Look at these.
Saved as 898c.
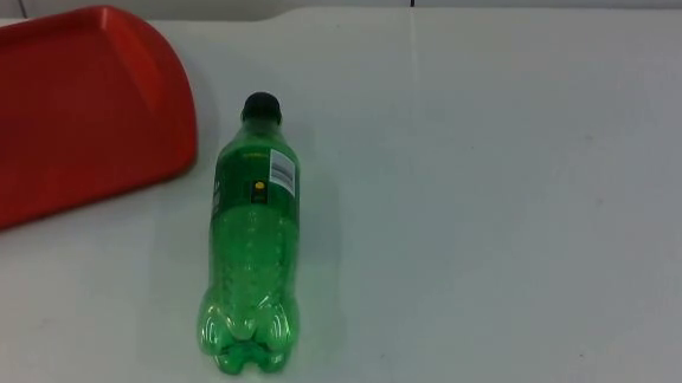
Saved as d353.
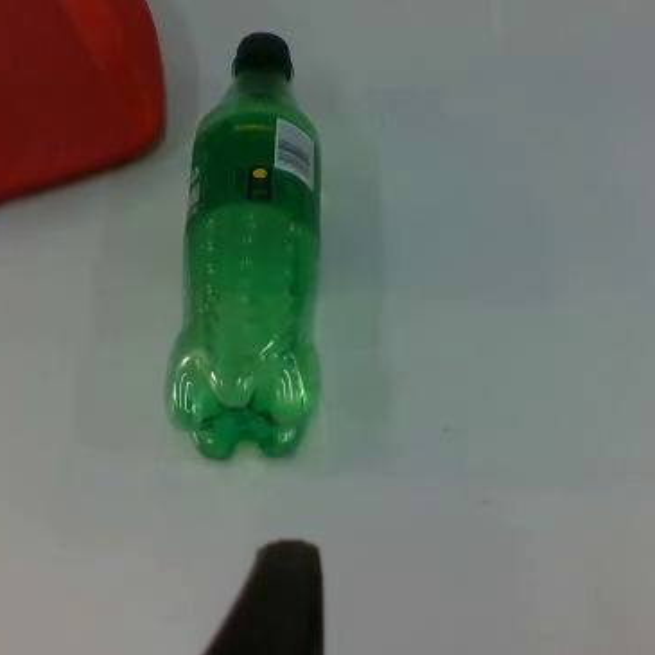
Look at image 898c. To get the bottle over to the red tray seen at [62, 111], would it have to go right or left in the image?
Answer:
left
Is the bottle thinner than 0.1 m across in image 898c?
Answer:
yes
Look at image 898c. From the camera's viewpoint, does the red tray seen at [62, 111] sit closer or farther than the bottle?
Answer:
farther
